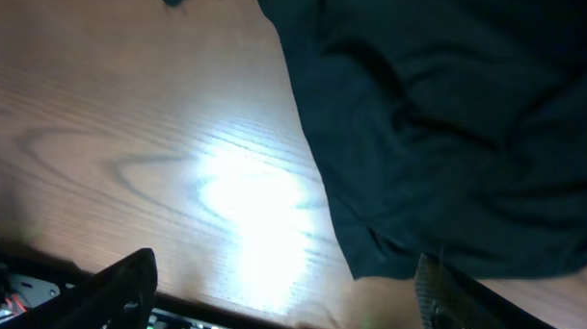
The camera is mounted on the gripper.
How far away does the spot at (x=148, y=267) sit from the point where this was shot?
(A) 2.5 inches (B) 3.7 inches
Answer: (B) 3.7 inches
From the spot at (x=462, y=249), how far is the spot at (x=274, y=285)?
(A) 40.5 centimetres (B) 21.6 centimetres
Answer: (B) 21.6 centimetres
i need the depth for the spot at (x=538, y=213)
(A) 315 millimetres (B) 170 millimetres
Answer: (A) 315 millimetres
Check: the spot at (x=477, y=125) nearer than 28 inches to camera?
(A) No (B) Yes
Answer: (B) Yes
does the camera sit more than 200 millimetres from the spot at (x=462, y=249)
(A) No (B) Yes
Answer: (B) Yes
